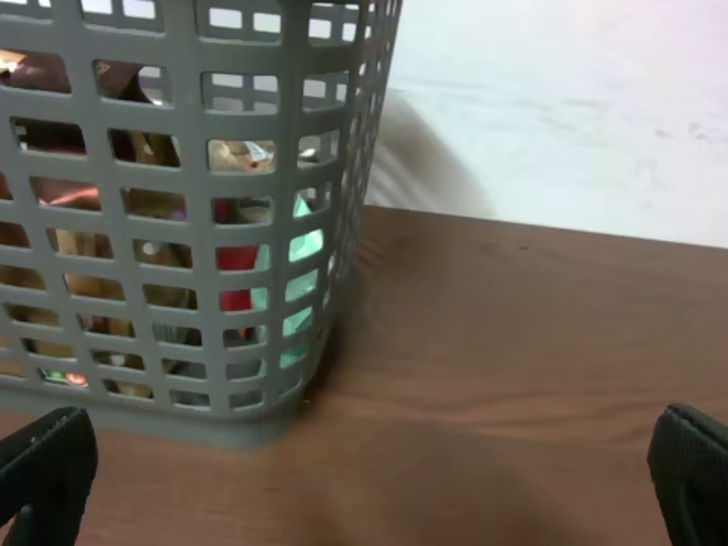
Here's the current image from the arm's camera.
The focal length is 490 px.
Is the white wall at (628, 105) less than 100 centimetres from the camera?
Yes
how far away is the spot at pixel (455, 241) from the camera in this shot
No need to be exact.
57 centimetres
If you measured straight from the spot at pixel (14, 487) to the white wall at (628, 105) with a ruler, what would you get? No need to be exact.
62 centimetres
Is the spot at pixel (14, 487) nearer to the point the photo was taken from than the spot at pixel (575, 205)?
Yes
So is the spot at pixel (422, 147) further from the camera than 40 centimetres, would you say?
Yes
